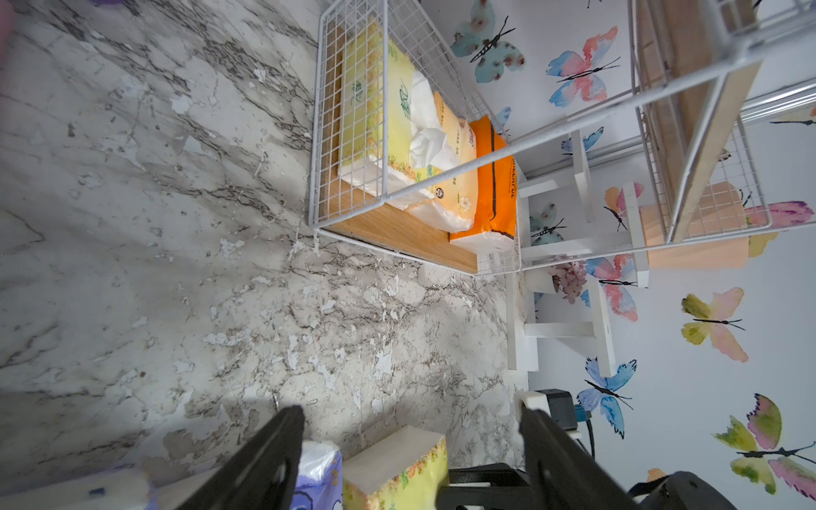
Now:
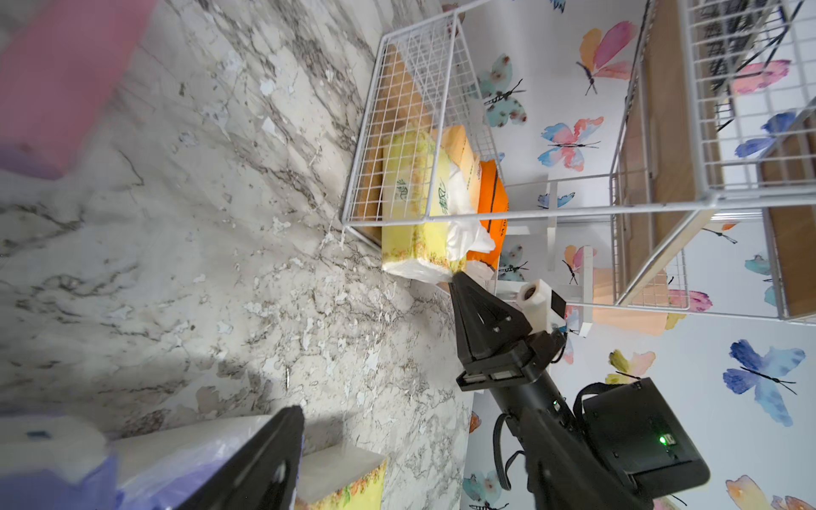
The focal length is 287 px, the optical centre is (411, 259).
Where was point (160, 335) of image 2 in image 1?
[103, 390]
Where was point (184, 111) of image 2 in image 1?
[78, 153]
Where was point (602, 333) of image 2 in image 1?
[666, 278]
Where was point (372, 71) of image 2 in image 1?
[315, 57]
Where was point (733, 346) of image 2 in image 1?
out of view
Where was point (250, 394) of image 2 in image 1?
[232, 428]
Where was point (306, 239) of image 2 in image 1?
[269, 254]
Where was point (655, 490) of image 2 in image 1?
moved
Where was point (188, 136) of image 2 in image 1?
[91, 177]
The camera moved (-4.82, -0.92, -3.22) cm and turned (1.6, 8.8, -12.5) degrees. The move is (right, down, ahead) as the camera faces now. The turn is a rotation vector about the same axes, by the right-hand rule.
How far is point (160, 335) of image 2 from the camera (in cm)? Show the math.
Match in image 1: (103, 390)
Lens distortion: small, but non-square pixels can throw off triangulation
Estimated depth ≈ 14.0 cm
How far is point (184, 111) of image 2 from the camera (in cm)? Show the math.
Match in image 1: (78, 153)
Lens distortion: small, but non-square pixels can throw off triangulation
Estimated depth ≈ 14.5 cm
